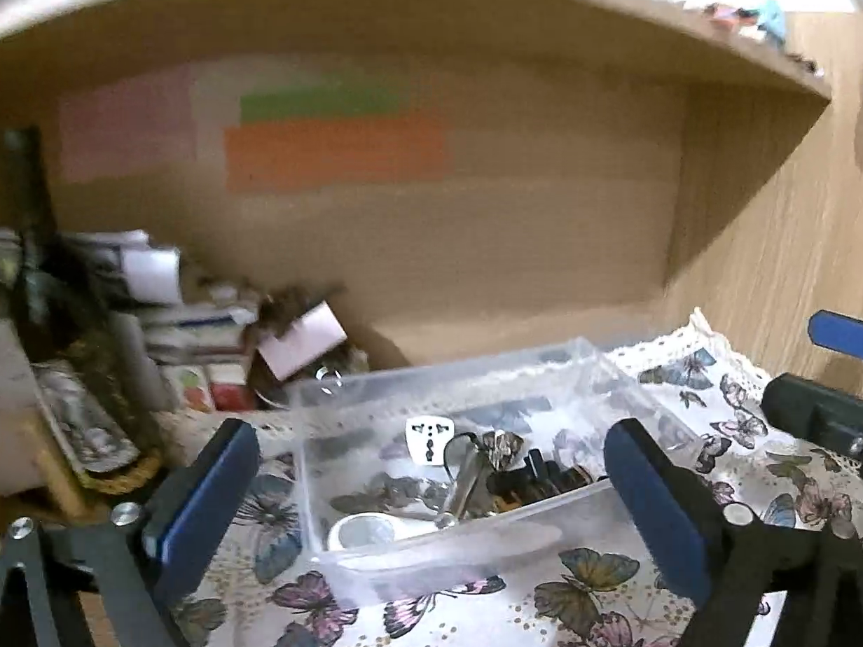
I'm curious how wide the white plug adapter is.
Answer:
3.2 cm.
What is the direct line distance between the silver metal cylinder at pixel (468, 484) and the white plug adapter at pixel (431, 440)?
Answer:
4.5 cm.
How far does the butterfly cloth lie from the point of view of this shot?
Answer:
18.5 cm.
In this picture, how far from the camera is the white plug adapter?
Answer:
31.3 cm.
